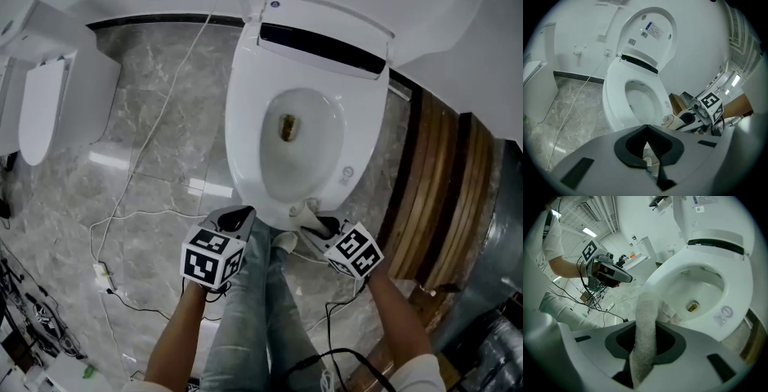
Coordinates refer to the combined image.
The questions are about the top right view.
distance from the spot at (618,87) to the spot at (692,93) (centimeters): 197
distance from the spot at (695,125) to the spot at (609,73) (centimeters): 40
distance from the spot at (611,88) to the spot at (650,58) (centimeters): 40
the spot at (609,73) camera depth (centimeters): 23
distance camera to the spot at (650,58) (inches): 17
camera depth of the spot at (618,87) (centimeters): 23
